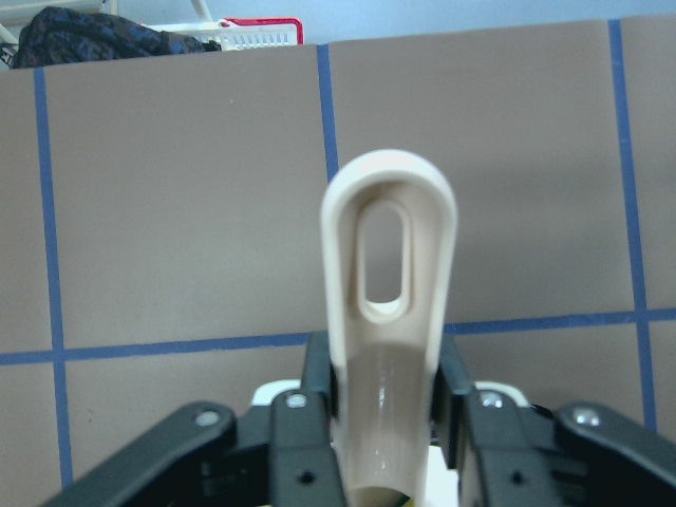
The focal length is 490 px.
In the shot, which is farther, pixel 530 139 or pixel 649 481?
pixel 530 139

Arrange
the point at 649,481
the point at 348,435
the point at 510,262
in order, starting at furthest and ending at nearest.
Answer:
the point at 510,262 > the point at 348,435 > the point at 649,481

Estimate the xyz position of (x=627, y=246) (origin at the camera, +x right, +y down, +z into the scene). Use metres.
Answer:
(0.232, -0.004, 0.397)

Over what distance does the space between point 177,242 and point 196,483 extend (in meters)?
0.332

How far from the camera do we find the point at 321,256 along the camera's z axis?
0.411 meters

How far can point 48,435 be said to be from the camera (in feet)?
1.309

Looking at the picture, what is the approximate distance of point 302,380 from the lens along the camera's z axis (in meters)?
0.121

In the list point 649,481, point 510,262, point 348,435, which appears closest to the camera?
point 649,481

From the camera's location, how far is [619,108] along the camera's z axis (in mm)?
403

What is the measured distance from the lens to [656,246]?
394mm

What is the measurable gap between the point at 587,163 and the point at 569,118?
40 mm

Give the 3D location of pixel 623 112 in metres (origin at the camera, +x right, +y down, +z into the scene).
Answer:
(0.232, -0.115, 0.403)

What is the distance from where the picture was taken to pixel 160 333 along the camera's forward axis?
401mm

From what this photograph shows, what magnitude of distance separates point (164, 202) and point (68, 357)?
0.150 meters

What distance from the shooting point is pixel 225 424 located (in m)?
0.098

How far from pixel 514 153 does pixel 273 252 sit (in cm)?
21.6

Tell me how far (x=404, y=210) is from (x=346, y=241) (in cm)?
1.8

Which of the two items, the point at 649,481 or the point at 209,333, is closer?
the point at 649,481

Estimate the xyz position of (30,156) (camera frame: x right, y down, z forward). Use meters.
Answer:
(-0.265, -0.081, 0.412)

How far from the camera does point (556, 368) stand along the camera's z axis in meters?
0.399

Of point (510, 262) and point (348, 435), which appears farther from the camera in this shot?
point (510, 262)

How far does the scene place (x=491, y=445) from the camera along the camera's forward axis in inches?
3.53
